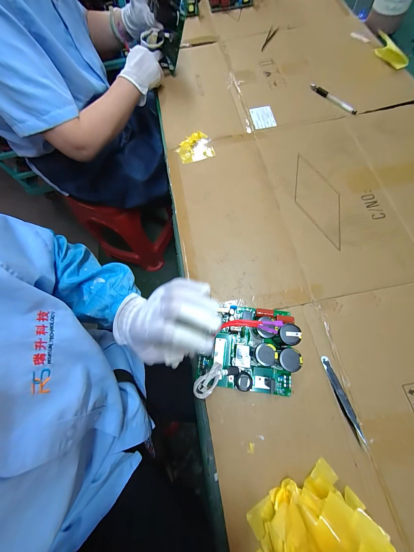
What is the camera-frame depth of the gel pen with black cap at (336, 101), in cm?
49.9
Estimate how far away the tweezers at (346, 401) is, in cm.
29.0
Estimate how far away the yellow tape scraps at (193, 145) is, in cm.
46.4
